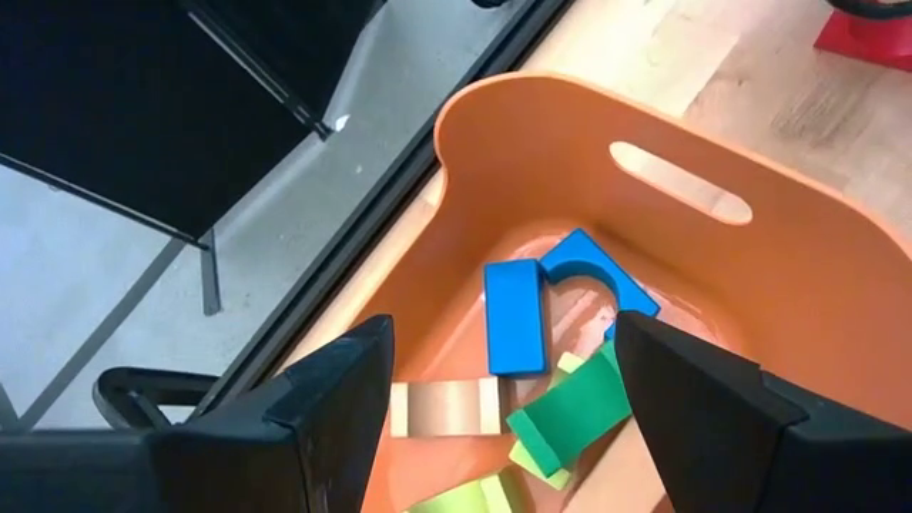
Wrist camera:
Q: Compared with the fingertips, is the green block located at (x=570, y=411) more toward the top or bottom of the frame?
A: bottom
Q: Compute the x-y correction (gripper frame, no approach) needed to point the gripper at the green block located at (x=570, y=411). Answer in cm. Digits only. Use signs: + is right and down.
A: 4.0, 8.1
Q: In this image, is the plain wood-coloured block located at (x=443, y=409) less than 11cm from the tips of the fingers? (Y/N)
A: N
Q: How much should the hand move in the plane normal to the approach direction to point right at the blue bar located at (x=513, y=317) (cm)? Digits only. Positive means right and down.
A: 1.8, 5.6
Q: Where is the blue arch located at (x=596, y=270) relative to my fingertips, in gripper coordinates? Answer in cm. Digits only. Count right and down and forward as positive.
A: 6.2, 3.3, 13.4
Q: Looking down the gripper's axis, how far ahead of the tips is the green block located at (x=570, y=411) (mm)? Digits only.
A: 78
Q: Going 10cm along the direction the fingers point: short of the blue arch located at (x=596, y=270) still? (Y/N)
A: Y
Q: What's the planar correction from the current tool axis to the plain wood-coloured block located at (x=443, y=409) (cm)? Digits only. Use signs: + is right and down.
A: -1.9, 10.5
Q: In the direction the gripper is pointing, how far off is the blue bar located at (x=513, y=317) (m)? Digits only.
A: 0.124
